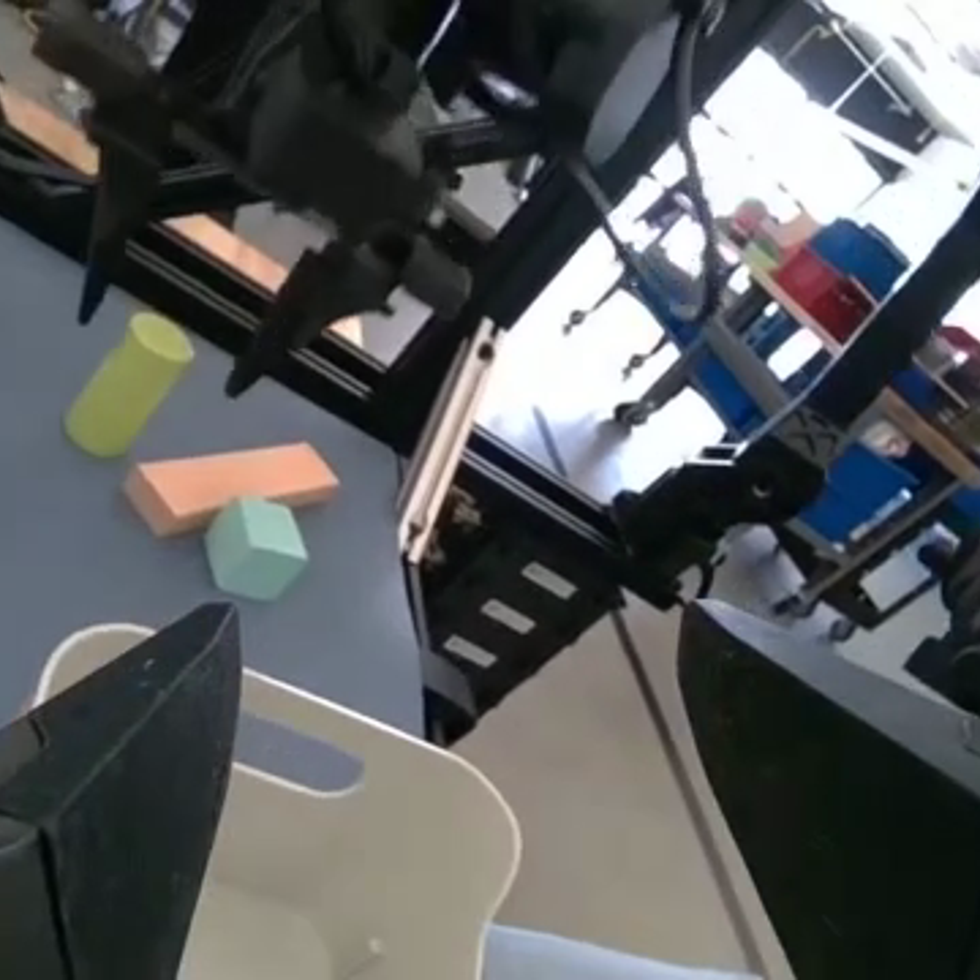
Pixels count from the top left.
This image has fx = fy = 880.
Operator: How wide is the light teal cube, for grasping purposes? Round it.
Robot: Probably around 4cm.
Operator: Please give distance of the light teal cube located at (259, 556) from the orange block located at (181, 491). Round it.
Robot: Best guess: 5cm.
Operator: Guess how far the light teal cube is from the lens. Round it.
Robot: 36cm.
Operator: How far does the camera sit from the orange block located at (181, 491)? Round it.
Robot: 37cm, roughly.
